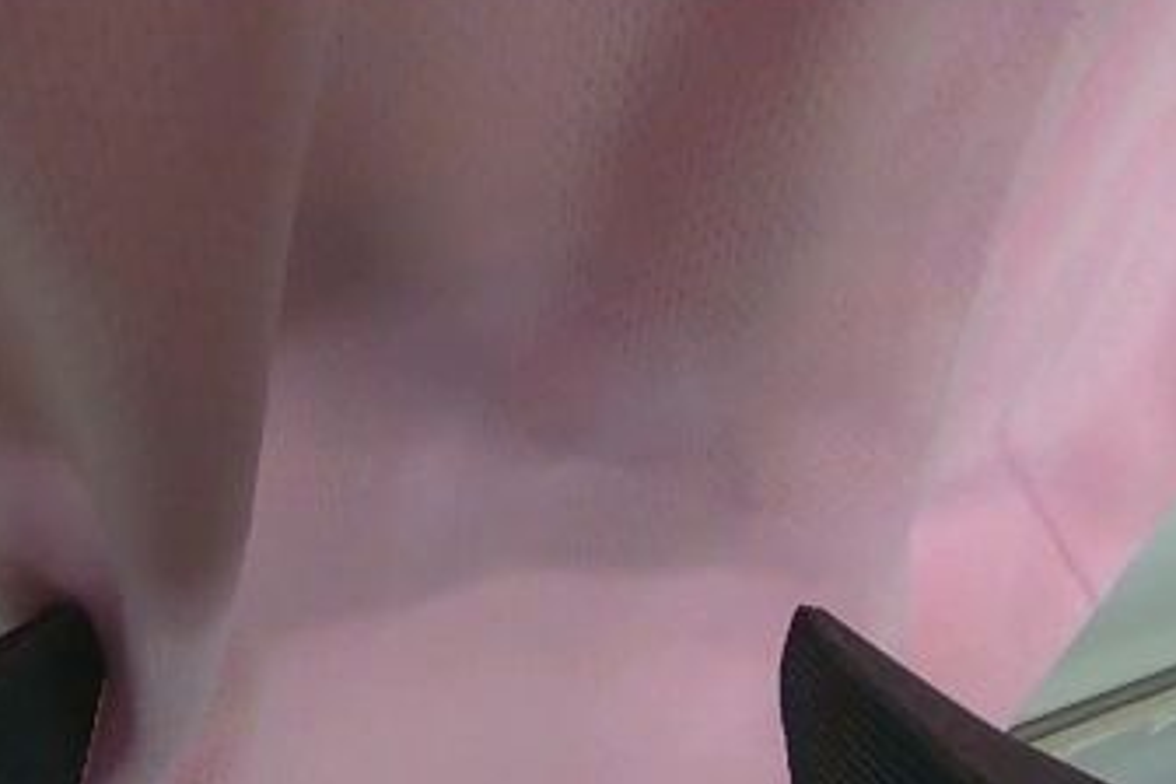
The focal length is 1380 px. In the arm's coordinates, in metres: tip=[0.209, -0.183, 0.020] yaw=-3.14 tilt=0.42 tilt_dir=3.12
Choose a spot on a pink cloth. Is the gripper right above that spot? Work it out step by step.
Pink cloth: pixel (509, 155)
Where the gripper would land: (401, 569)
Offset right in the picture ≈ 0.013 m
Offset up in the picture ≈ 0.053 m
Picture right, in the arm's axes = (cos(yaw), sin(yaw)) = (cos(-3.14), sin(-3.14)) = (-1.000, -0.002)
Picture up, in the arm's axes = (-sin(yaw), cos(yaw)) = (0.002, -1.000)
Move = offset right × picture right + offset up × picture up = 0.013 × (-1.000, -0.002) + 0.053 × (0.002, -1.000) = (-0.013, -0.053) m
New position = tip + move = (0.209, -0.183) + (-0.013, -0.053) = (0.196, -0.236) m
Distance to move = √((-0.013)² + (-0.053)²) = 0.055 m
Lined up (within 0.02 m)? 0.055 ≥ 0.02, so no
